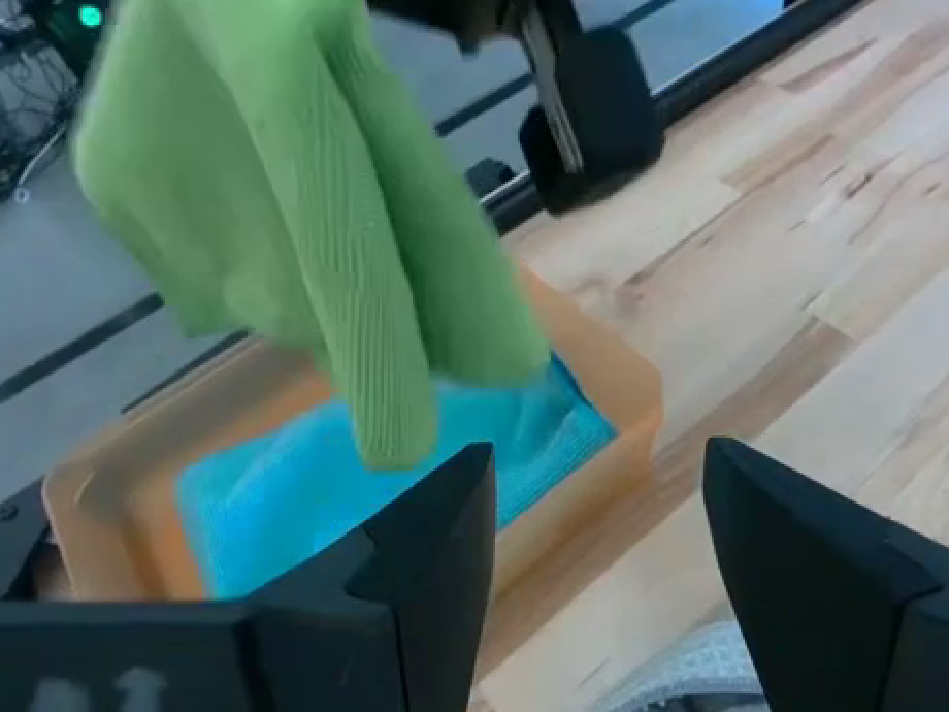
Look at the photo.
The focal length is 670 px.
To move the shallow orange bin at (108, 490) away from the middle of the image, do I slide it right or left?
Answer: left
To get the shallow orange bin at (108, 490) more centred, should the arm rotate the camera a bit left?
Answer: yes
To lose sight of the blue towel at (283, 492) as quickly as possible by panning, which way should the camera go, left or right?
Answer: right
